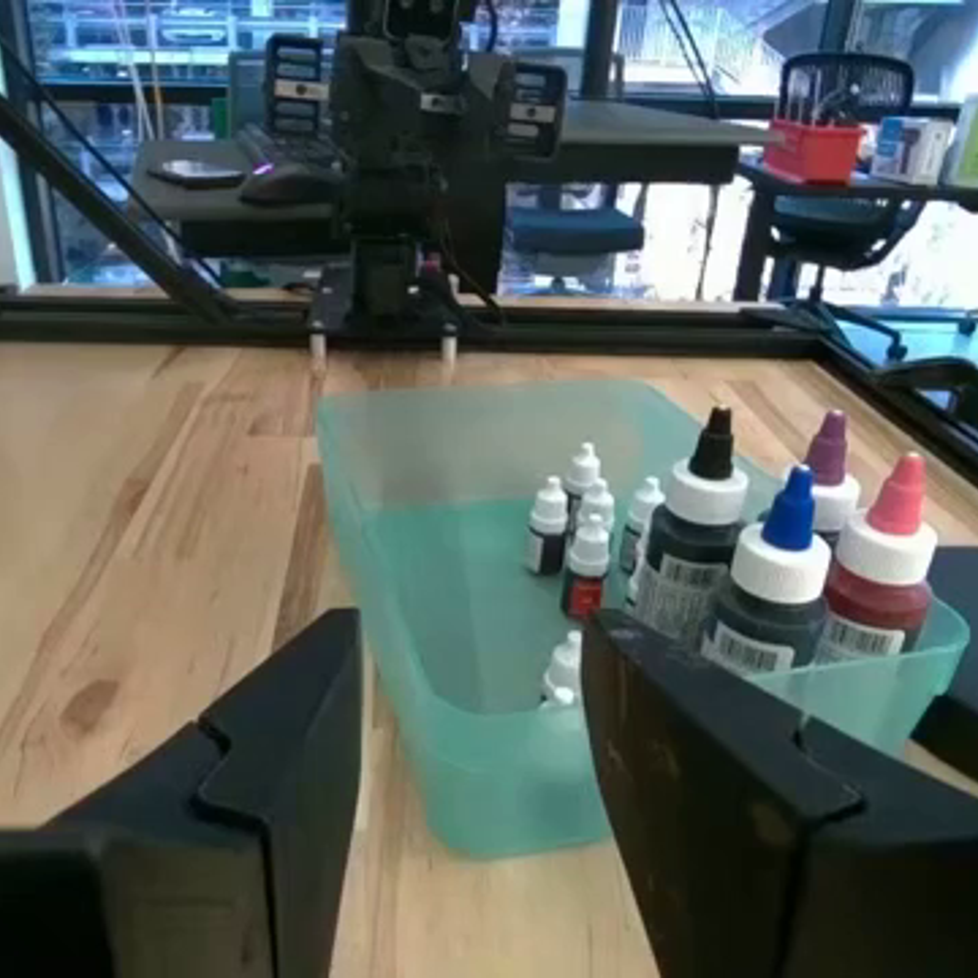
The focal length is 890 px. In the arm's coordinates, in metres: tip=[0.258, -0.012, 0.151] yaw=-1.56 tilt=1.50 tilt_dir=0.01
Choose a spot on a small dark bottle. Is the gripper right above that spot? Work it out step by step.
Small dark bottle: pixel (694, 525)
Going straight down, the gripper lands: below the picture
Offset right in the picture ≈ 0.095 m
Offset up in the picture ≈ 0.190 m
Picture right, in the arm's axes = (cos(yaw), sin(yaw)) = (cos(-1.56), sin(-1.56)) = (0.011, -1.000)
Picture up, in the arm's axes = (-sin(yaw), cos(yaw)) = (1.000, 0.011)
Move = offset right * picture right + offset up * picture up = 0.095 * (0.011, -1.000) + 0.190 * (1.000, 0.011) = (0.191, -0.093) m
Goal = tip + move = (0.258, -0.012) + (0.191, -0.093) = (0.449, -0.105) m
Distance to move = sqrt(0.191^2 + (-0.093)^2) = 0.212 m
Lined up (within 0.02 m)? 0.212 >= 0.02, so no
